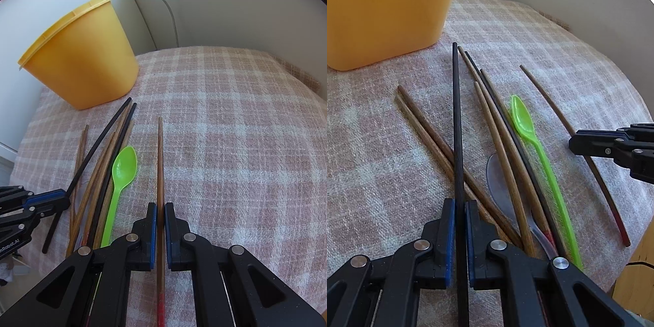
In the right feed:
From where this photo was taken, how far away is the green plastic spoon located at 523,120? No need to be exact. 160 millimeters
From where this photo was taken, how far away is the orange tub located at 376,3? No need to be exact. 85 millimeters
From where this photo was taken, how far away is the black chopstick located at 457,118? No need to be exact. 141 millimeters
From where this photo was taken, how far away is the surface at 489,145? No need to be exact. 150 millimeters
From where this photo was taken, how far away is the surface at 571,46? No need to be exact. 261 millimeters
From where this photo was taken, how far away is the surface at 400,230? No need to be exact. 108 millimeters
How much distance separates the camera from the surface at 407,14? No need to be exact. 112 millimeters
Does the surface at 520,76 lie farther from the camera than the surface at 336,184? Yes
